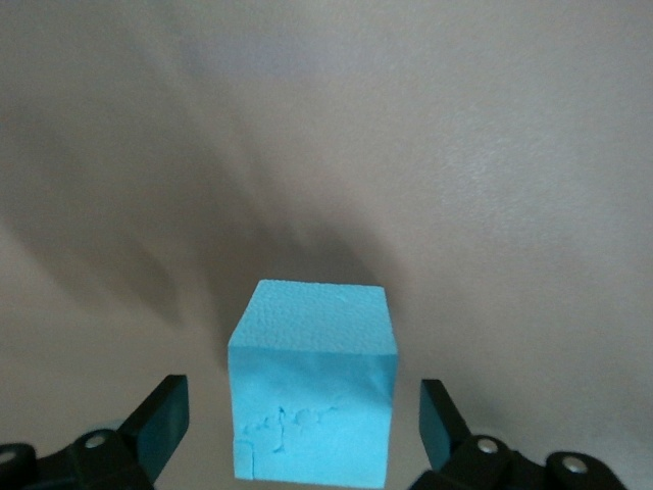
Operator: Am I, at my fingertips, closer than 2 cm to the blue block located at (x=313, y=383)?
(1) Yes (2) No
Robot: (2) No
